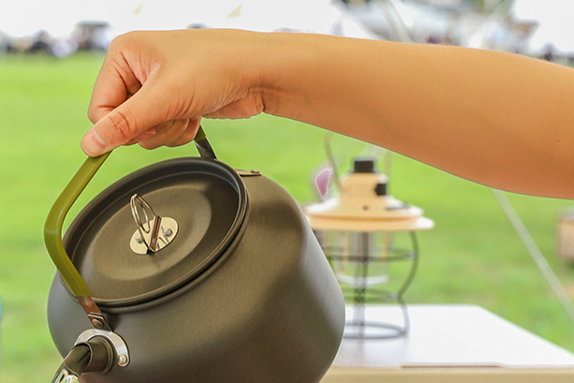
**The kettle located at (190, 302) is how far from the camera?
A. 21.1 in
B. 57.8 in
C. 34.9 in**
C

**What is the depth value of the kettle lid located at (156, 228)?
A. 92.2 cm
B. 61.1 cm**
A

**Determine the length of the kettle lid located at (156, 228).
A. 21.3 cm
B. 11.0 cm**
B

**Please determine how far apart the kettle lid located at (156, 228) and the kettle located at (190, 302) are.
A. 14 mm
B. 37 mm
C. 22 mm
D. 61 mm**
D

